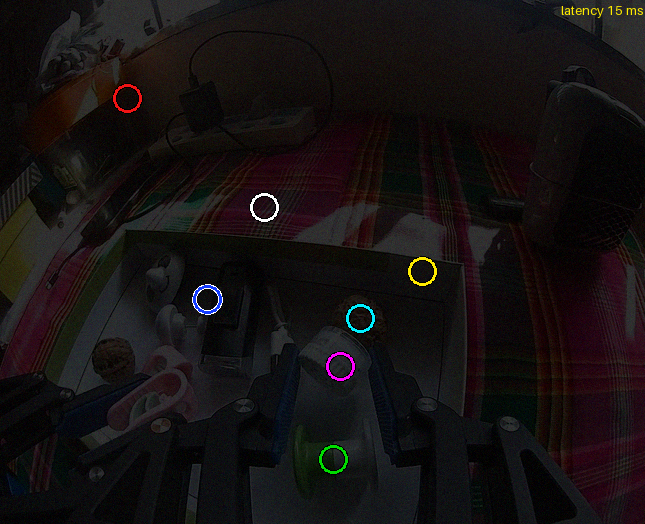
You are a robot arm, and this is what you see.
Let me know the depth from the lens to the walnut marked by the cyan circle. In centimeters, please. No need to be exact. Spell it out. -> thirteen centimetres
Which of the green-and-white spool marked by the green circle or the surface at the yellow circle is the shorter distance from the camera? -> the green-and-white spool marked by the green circle
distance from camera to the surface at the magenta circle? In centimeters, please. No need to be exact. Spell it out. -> ten centimetres
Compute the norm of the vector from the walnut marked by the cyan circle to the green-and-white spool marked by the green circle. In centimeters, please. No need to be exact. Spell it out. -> six centimetres
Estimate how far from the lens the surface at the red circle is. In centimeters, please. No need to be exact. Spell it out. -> thirty-seven centimetres
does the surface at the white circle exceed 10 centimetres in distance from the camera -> yes
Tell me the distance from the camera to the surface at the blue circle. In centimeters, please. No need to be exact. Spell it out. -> seventeen centimetres
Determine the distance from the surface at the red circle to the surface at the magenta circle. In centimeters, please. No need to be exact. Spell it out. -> sixty centimetres
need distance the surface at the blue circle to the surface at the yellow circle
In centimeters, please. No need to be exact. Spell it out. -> thirteen centimetres
